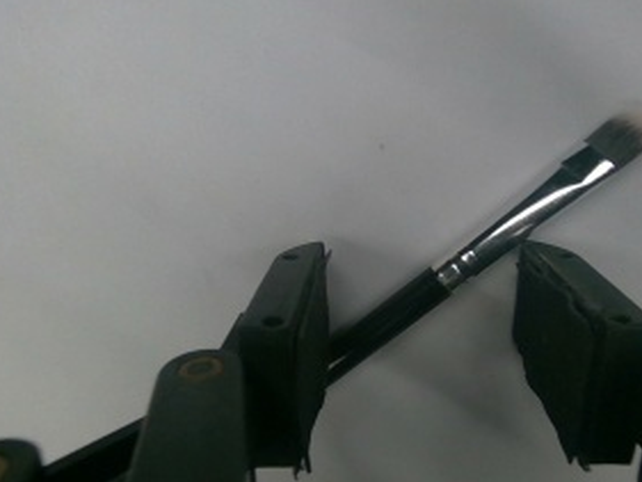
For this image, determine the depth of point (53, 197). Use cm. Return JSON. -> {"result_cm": 11.2}
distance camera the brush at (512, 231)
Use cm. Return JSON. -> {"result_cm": 9.6}
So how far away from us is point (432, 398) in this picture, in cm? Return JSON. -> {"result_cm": 10.3}
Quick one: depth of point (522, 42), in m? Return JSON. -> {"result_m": 0.092}
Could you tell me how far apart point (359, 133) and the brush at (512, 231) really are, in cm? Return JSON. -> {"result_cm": 3.7}
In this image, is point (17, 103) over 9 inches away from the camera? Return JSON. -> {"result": false}
